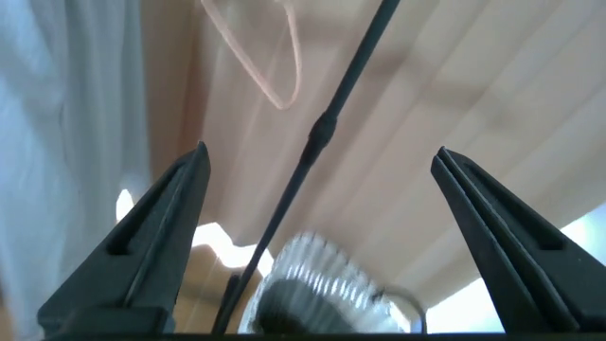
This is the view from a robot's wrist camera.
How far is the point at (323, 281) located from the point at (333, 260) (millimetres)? 82
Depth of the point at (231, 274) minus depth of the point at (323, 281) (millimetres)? 210
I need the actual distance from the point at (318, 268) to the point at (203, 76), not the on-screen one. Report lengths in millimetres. 576
